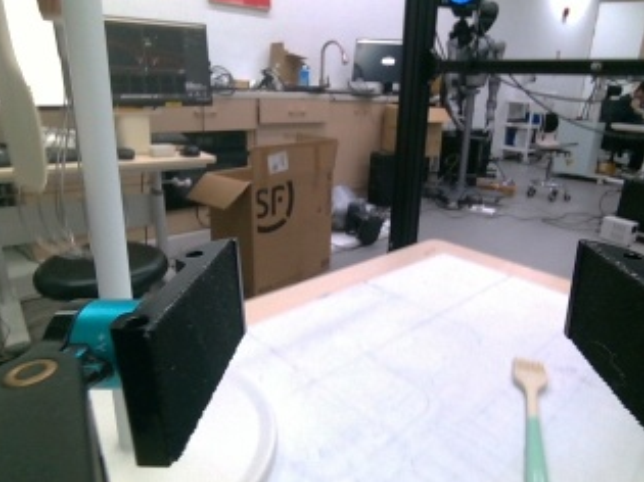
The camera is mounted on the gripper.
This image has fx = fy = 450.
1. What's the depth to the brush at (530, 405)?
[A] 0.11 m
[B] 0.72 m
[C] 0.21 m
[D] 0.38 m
D
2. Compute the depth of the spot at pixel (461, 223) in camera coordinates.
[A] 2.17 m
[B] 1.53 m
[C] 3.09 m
C
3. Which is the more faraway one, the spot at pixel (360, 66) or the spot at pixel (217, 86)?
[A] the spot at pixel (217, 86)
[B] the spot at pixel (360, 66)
B
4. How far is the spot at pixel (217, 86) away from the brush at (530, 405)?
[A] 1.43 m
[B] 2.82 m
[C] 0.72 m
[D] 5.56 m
B
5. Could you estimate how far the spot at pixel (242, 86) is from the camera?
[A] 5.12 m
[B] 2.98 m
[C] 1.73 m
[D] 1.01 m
B
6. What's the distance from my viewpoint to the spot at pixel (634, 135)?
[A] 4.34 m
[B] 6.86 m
A
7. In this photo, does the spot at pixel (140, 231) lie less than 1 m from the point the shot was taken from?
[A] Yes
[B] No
B
